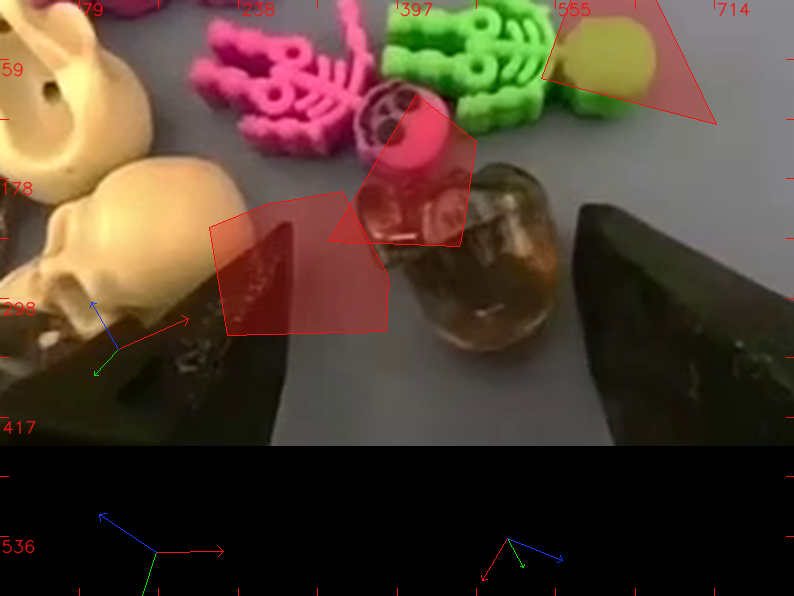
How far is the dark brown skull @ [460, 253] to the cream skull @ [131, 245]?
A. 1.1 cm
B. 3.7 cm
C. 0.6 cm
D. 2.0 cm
B
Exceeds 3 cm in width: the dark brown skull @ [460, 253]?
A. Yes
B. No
B
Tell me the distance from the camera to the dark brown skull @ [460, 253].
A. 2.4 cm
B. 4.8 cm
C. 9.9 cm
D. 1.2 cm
C
